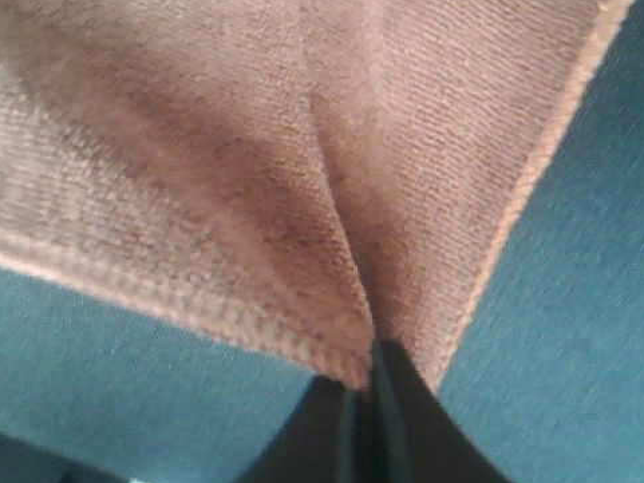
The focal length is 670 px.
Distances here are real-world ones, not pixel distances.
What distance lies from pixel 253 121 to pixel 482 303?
0.302 ft

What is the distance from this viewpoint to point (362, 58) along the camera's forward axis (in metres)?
0.175

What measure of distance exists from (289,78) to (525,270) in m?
0.092

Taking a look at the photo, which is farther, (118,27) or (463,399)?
(463,399)

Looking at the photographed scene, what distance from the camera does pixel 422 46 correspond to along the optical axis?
17.0cm

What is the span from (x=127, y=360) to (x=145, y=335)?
1.5cm

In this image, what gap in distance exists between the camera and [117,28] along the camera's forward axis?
0.180 meters

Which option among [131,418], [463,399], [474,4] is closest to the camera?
[474,4]

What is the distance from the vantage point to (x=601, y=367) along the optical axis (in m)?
0.217

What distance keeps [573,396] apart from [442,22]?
0.439 ft

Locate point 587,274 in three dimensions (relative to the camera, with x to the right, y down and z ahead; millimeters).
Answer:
(81, 10, 201)

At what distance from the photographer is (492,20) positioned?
0.542ft

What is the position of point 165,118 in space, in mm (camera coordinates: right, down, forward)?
(-42, -33, 184)

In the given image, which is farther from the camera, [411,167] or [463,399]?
[463,399]

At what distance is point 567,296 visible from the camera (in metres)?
0.206

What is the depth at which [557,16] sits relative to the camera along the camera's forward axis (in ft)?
0.536

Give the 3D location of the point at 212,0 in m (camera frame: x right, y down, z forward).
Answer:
(-0.028, -0.063, 0.175)

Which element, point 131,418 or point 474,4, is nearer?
point 474,4

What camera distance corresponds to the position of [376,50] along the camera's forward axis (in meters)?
0.173

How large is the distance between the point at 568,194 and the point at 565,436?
94 millimetres

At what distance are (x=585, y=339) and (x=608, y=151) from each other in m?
0.064

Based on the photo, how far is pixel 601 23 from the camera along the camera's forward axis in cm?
16.3

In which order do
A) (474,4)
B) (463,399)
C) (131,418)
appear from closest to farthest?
1. (474,4)
2. (463,399)
3. (131,418)
